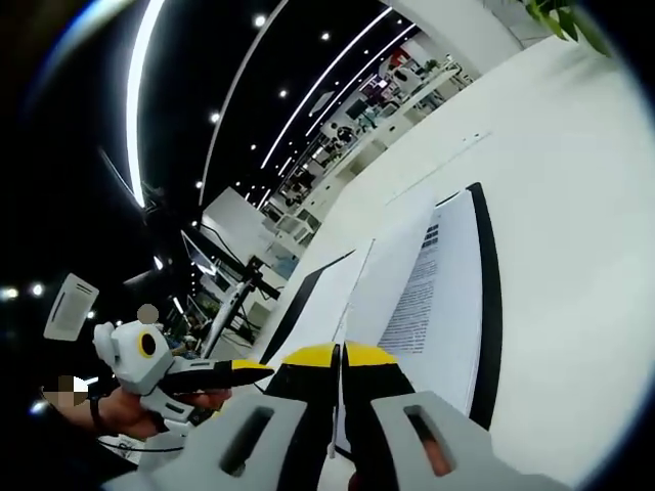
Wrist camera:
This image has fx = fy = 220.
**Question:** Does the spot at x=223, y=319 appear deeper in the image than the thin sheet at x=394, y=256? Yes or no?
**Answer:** yes

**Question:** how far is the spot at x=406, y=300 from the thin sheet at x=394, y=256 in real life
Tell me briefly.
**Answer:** It comes to 8.8 cm.

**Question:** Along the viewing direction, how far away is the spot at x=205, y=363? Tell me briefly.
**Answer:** About 19.8 cm.

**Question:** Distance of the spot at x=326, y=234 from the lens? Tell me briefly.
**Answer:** It's roughly 74.3 cm from the lens.

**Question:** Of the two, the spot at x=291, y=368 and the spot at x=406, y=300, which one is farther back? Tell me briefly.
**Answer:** It would be the spot at x=406, y=300.

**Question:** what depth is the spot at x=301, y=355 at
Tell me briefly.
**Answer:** Maybe 9.0 cm.

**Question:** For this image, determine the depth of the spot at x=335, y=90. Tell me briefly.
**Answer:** 514.1 cm.

